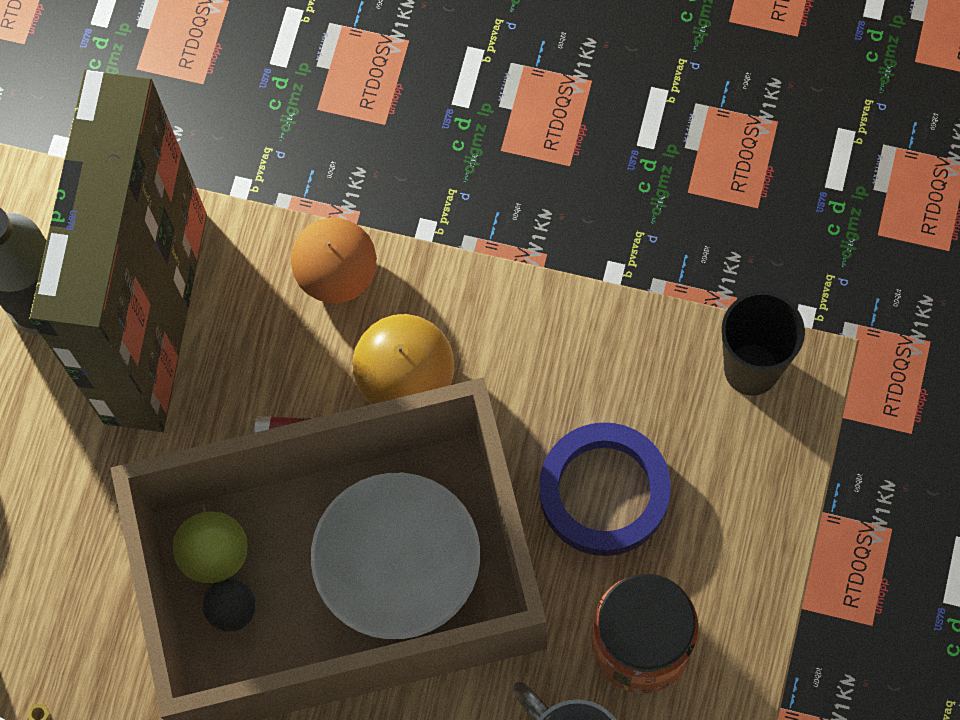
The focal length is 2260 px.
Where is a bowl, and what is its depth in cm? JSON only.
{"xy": [395, 555], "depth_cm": 184.7}
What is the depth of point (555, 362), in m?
1.899
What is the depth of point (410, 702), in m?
1.819
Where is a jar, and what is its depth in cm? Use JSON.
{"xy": [644, 633], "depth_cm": 172.2}
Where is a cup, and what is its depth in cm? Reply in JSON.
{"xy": [760, 340], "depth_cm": 188.3}
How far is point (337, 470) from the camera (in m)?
1.874
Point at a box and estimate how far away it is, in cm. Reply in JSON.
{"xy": [120, 253], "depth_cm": 165.2}
